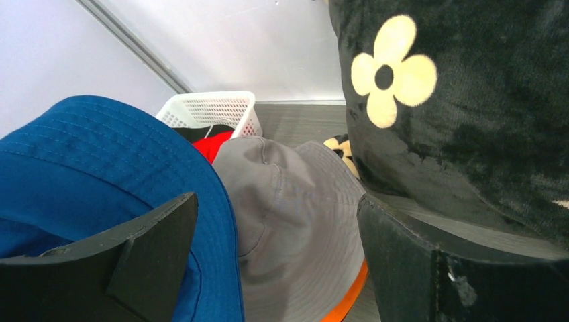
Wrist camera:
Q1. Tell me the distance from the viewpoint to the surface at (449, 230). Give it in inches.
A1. around 15.6 in

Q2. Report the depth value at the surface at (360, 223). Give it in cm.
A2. around 14.5 cm

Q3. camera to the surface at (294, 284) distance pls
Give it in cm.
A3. around 27.3 cm

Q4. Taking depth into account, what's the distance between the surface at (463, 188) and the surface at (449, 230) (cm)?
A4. around 11.1 cm

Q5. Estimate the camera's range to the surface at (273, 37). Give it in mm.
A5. around 569 mm

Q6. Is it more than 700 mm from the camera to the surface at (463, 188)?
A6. no

